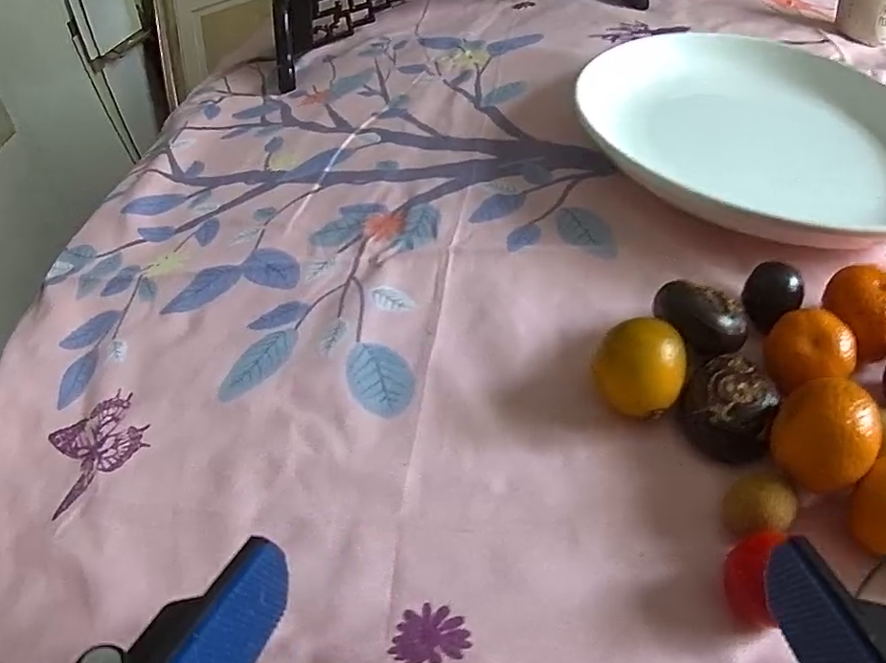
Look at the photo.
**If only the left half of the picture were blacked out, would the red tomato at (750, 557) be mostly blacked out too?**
no

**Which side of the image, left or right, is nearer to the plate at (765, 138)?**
right

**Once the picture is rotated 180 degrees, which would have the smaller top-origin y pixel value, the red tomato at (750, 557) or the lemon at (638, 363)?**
the red tomato

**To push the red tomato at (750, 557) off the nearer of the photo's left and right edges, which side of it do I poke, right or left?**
left

